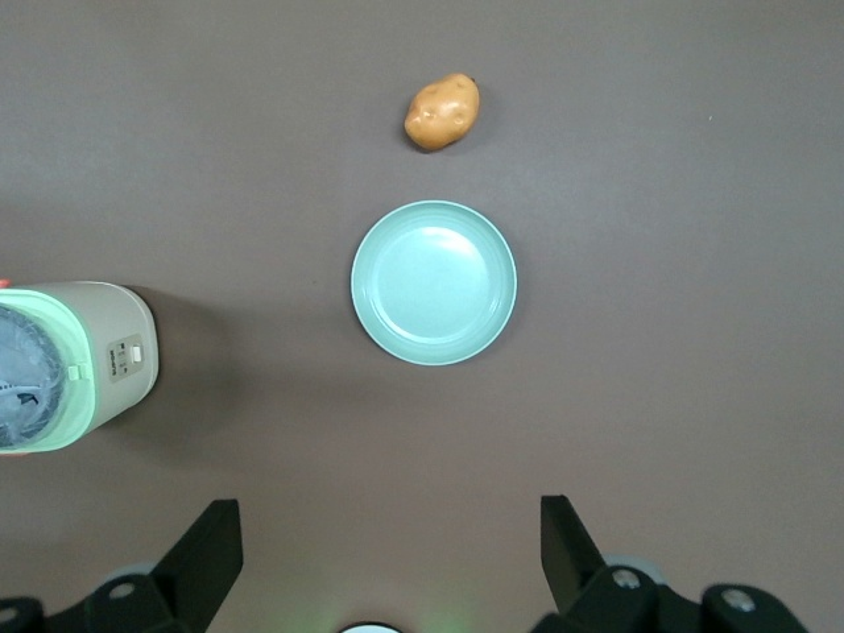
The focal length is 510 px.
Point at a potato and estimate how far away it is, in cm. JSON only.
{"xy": [441, 118], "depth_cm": 55.6}
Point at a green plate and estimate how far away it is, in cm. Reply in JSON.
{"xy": [435, 267], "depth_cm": 61.9}
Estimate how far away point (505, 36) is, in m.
0.59
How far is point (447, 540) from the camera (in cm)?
68.0
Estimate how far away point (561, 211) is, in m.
0.62
